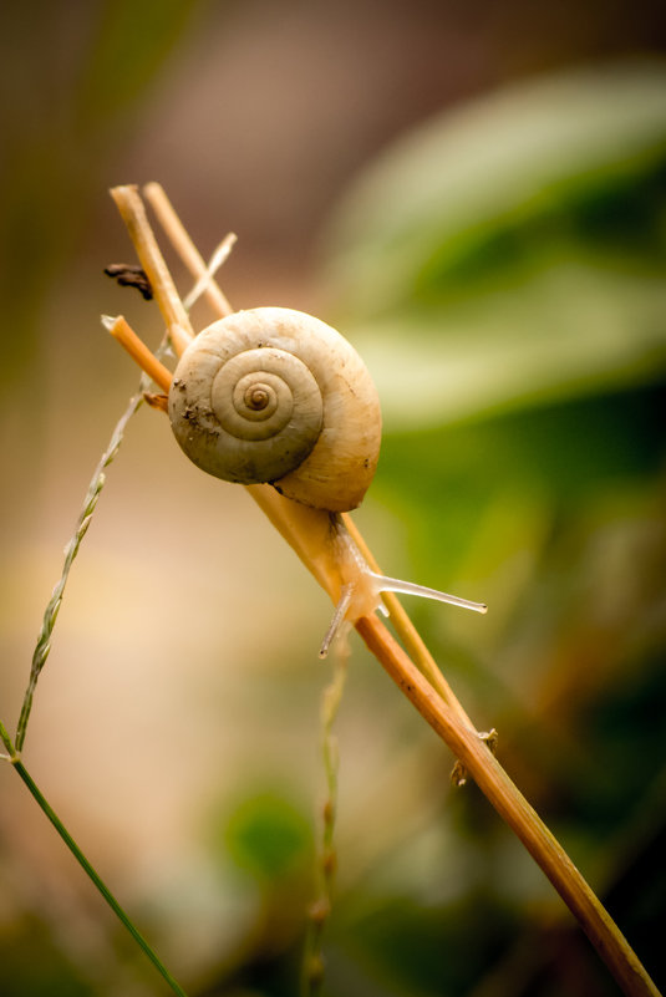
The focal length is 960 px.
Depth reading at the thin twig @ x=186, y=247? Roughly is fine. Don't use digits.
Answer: Three inches
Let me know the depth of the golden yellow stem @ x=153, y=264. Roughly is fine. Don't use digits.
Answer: Three inches
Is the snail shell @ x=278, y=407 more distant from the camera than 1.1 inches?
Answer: Yes
